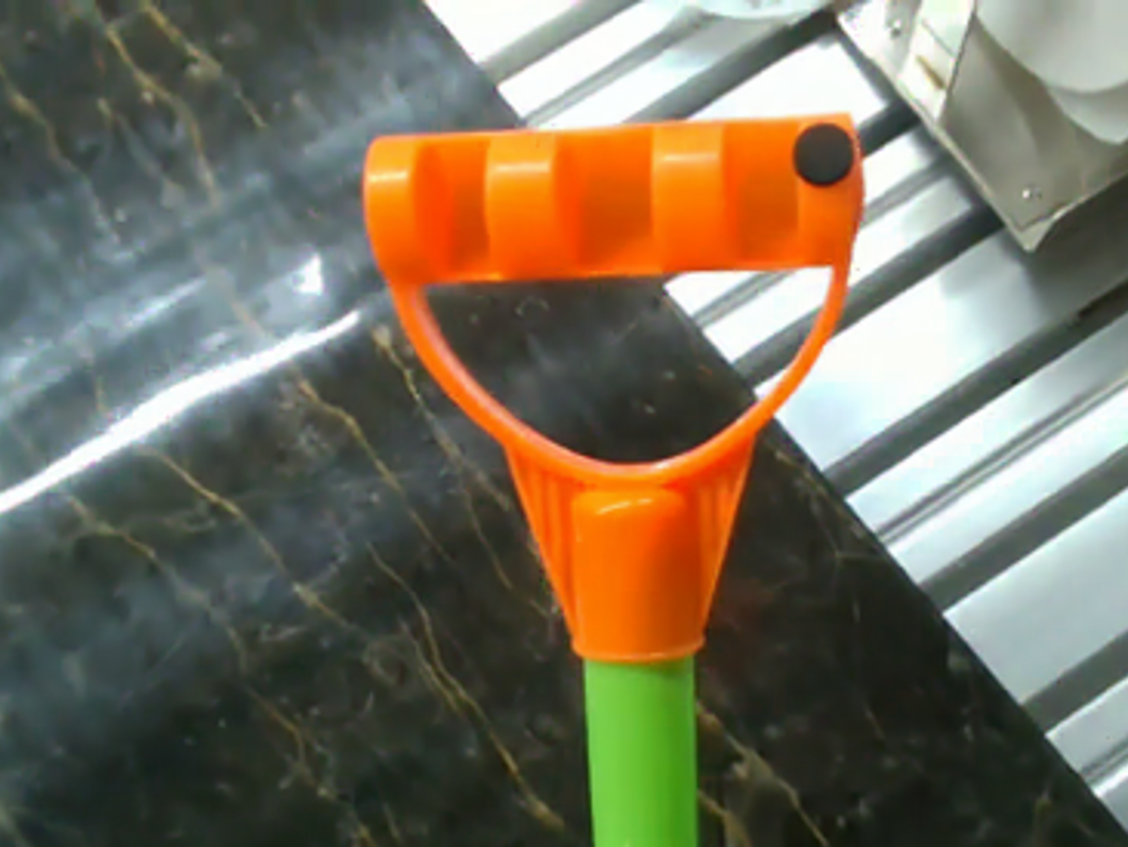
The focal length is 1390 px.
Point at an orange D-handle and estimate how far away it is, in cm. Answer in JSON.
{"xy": [658, 198], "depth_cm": 14.1}
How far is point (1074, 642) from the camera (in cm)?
36.2
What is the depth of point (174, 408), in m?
0.38
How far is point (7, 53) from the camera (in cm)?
41.0
